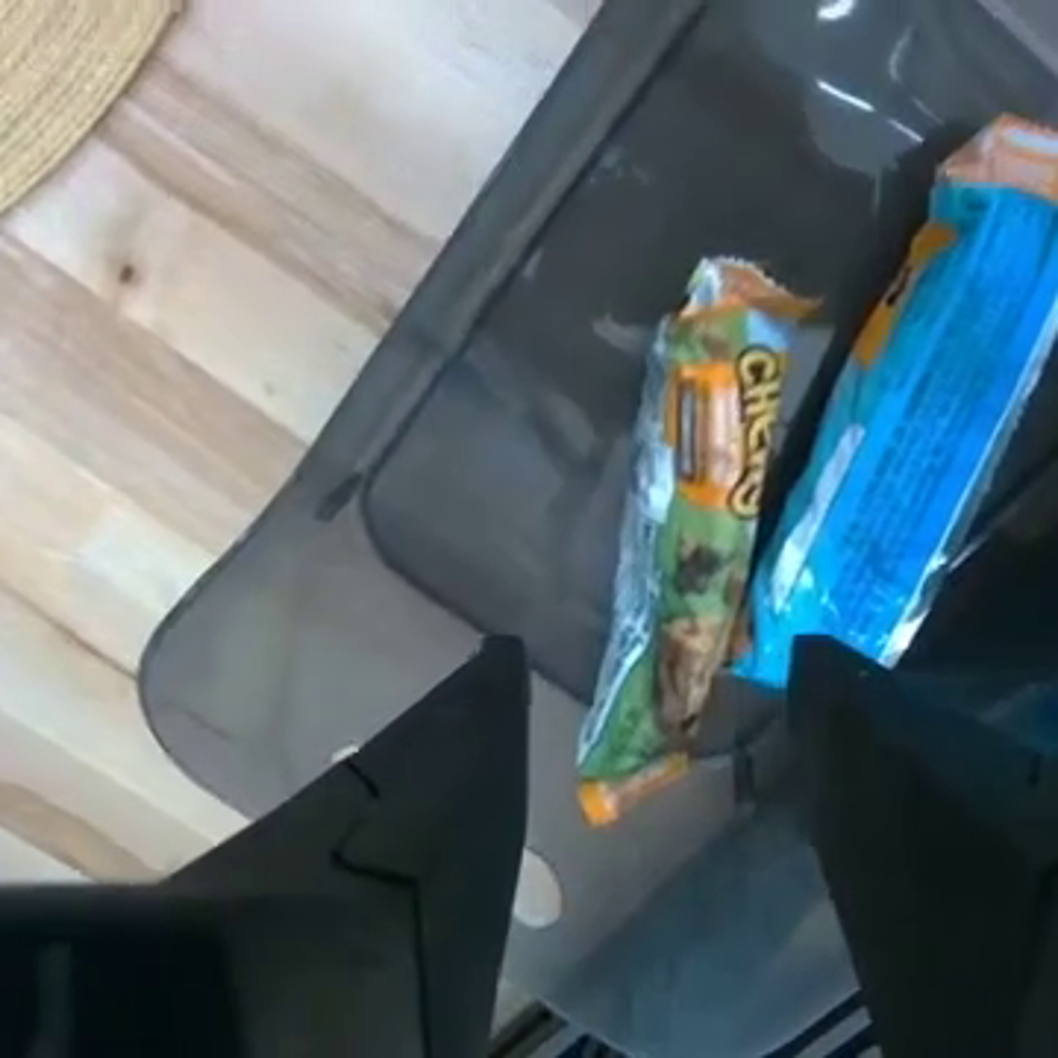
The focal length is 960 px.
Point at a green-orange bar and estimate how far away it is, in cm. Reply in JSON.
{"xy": [683, 559], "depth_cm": 19.5}
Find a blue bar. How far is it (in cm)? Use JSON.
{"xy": [918, 415], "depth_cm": 17.7}
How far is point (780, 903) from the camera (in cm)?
22.1
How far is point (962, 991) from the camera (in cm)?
6.9
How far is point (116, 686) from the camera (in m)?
0.269
